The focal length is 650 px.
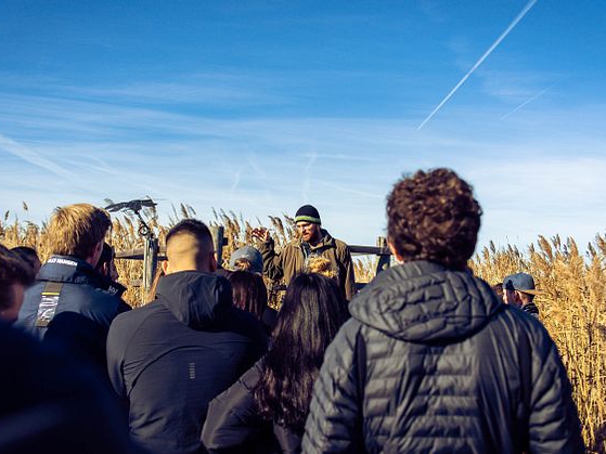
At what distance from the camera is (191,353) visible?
9.89 feet

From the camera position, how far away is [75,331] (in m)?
3.35

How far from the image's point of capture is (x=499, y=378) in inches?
78.8

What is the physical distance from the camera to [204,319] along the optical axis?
302cm

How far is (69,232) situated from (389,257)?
5.90 m

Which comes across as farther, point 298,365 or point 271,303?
point 271,303

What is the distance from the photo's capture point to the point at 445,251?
7.03 ft

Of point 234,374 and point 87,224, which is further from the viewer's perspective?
point 87,224

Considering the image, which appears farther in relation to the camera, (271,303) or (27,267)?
(271,303)

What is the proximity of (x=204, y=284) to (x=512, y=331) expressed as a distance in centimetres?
151

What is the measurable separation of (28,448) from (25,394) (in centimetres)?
5

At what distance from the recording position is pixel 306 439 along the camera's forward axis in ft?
7.09

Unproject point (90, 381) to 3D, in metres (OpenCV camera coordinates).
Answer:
(-0.23, 0.17, 0.72)

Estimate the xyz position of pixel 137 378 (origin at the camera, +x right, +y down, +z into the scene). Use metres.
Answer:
(-0.76, 0.70, 3.00)

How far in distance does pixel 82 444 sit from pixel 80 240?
308cm

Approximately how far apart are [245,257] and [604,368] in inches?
107

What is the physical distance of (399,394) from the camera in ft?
6.55

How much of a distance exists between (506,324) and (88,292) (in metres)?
2.28

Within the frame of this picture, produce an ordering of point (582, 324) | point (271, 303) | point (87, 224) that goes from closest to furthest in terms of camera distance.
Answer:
point (87, 224) → point (582, 324) → point (271, 303)

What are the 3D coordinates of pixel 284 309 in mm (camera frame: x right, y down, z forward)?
(-83, 371, 2922)

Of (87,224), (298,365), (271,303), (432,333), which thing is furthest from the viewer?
(271,303)

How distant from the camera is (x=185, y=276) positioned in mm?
3098

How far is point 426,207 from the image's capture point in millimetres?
2166
